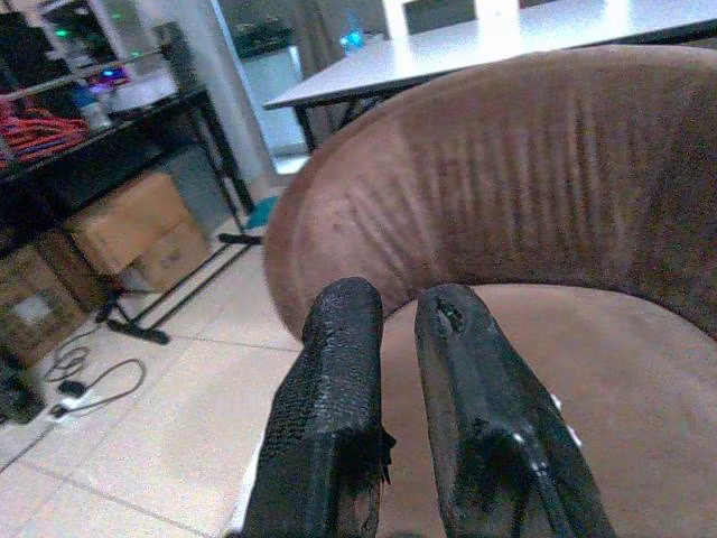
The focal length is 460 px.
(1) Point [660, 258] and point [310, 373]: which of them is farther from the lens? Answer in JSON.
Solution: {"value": "point [660, 258]"}
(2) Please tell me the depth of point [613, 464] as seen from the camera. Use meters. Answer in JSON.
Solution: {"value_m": 0.508}
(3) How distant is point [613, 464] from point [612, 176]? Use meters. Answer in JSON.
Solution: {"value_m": 0.422}
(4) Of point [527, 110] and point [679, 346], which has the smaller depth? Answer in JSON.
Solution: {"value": "point [679, 346]"}
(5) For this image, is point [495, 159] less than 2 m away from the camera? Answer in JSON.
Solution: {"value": true}
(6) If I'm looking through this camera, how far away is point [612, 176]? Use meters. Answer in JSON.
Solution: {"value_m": 0.700}
